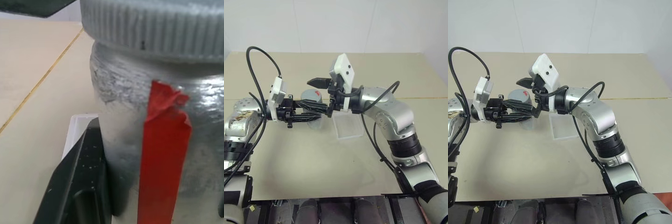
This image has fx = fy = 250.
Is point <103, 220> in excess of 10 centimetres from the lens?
no
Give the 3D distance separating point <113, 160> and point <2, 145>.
26.0 centimetres
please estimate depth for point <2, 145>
29.4 centimetres
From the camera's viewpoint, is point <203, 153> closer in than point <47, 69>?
yes
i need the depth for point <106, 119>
6.2 centimetres
